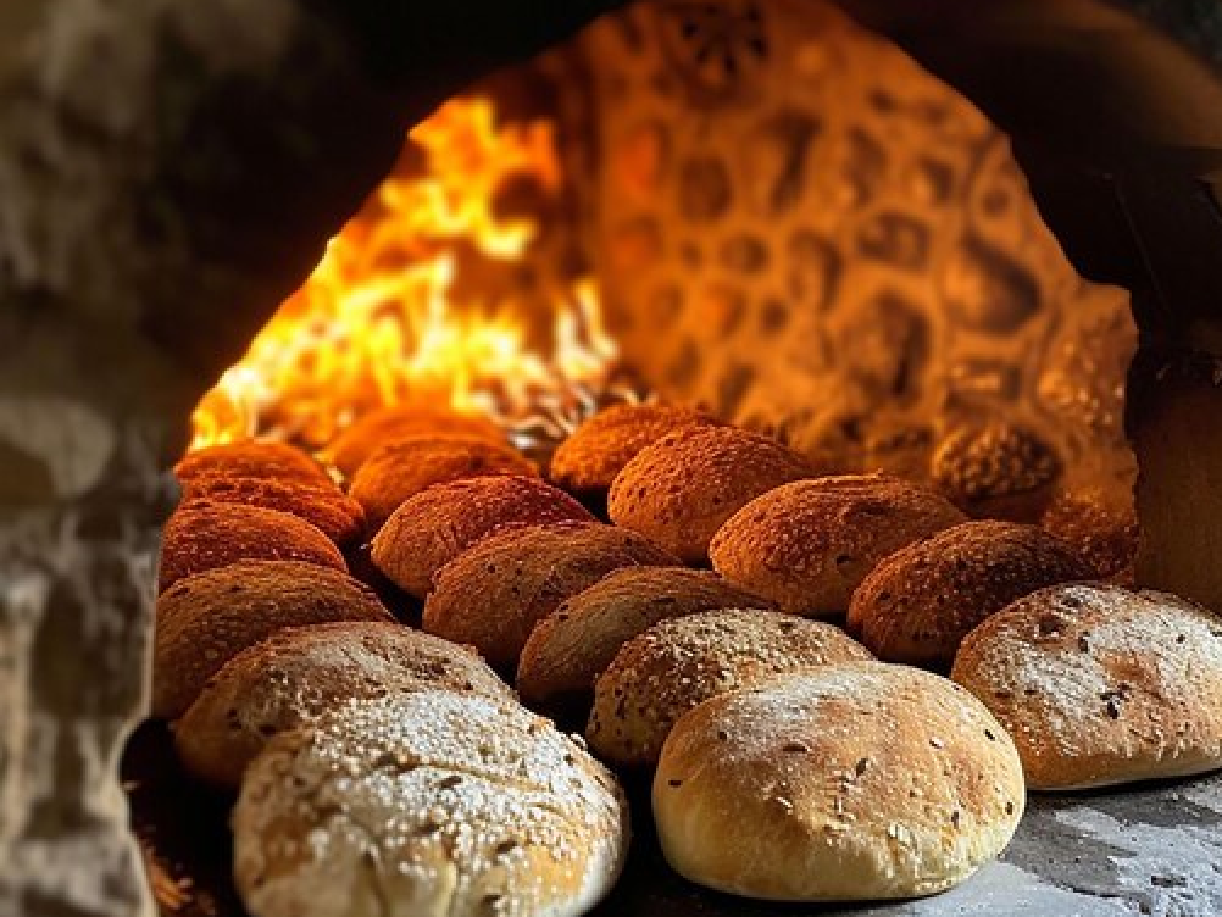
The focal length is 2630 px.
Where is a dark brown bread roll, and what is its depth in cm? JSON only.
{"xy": [825, 537], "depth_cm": 130.4}
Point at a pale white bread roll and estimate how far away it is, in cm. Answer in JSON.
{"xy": [425, 830], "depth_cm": 96.0}
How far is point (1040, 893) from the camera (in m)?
1.028
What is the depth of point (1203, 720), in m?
1.129
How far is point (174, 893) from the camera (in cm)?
99.4
